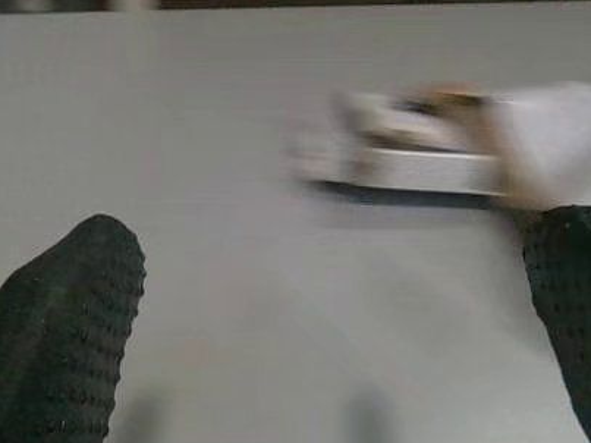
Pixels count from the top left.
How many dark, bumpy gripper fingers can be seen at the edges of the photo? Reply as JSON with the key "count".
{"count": 2}
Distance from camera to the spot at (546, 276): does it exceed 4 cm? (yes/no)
yes
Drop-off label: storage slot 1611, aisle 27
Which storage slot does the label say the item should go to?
Slot 1611
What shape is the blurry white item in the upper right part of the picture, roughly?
It looks roughly rectangular and boxy, though it is blurred.
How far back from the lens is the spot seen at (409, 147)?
31 cm
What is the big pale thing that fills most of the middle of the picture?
It looks like a plain, pale tabletop or similar flat work surface.
